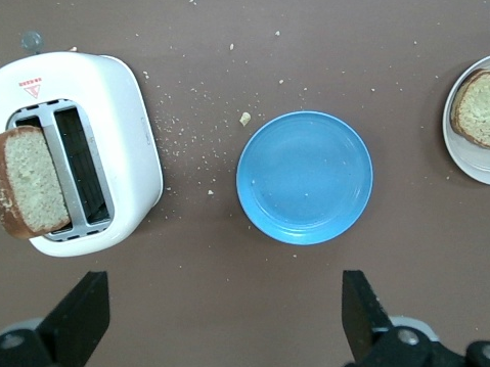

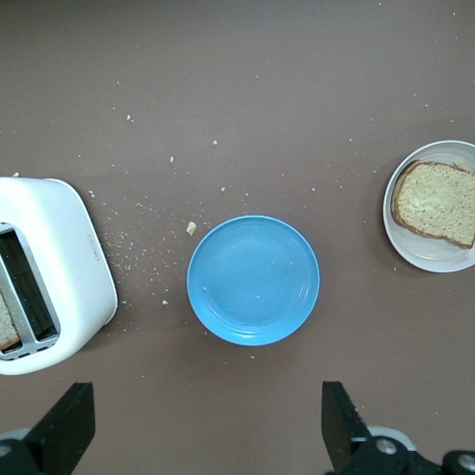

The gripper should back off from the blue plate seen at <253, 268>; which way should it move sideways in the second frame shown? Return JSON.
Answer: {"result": "left"}
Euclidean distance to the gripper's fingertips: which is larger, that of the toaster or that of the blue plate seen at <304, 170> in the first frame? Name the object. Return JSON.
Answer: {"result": "blue plate"}
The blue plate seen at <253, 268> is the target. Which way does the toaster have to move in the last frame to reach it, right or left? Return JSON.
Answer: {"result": "right"}
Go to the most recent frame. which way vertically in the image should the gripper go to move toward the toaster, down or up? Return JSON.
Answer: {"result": "up"}
